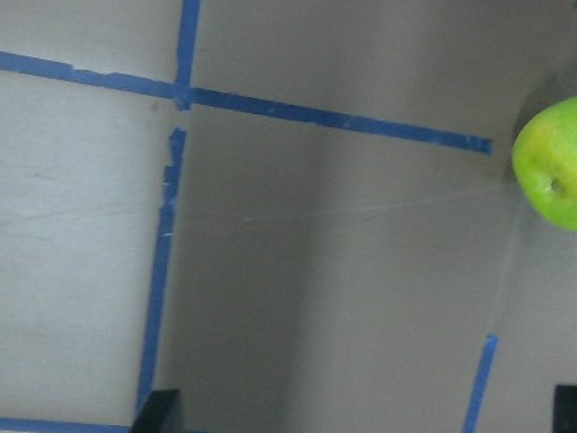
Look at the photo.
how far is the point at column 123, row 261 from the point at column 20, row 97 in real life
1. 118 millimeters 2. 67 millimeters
1. 118 millimeters
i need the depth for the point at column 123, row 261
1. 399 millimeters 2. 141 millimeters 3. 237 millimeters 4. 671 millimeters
1. 399 millimeters
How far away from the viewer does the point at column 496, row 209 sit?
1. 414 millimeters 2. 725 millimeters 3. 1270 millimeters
1. 414 millimeters
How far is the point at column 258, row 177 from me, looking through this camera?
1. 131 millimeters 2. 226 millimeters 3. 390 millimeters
3. 390 millimeters
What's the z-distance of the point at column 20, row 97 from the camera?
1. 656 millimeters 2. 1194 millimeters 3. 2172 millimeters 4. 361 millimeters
4. 361 millimeters
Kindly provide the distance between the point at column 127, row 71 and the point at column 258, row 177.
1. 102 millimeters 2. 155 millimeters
1. 102 millimeters
